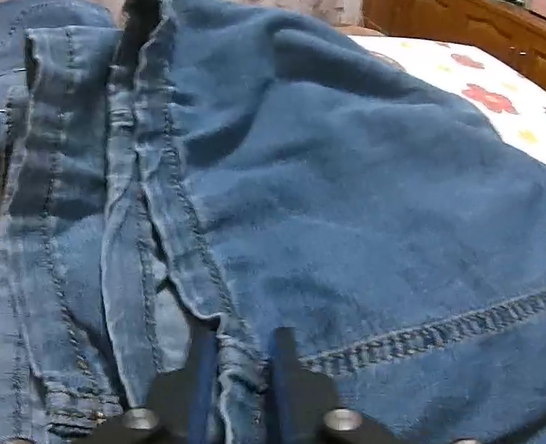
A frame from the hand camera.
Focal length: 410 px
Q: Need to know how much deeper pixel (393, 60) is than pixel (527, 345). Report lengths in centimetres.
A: 31
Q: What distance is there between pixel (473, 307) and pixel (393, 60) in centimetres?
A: 37
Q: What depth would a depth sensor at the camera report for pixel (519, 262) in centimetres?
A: 15
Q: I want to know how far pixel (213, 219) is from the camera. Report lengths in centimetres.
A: 15
